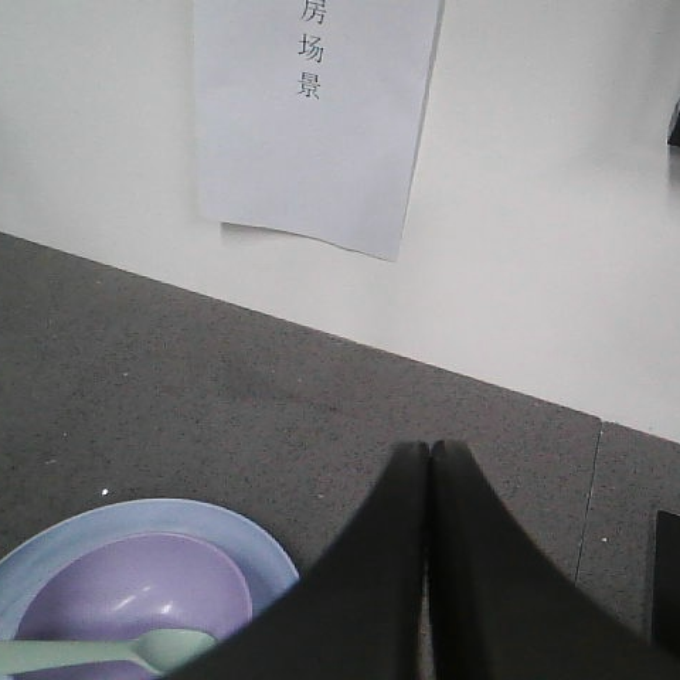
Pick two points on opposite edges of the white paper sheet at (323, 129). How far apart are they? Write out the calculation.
True size ≈ 21.3 cm
Opposite edges: (197, 129), (420, 129)
Apparent size = 420 - 197 = 223 px
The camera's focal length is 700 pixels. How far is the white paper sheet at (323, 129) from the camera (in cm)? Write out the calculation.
Distance from the camera = focal length * true size / apparent size = 700 * 21.3 / 223 = 66.9 cm
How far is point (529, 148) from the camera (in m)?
0.610
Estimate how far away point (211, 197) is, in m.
0.711
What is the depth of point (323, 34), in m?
0.606
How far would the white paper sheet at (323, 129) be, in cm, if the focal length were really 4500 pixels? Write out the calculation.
Distance from the camera = focal length * true size / apparent size = 4500 * 21.3 / 223 = 429.8 cm
